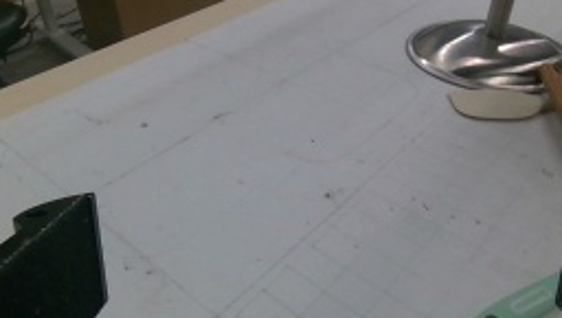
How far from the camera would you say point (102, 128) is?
approximately 357 mm
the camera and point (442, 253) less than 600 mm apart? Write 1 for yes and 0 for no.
1
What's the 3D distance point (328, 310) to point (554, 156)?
approximately 202 mm
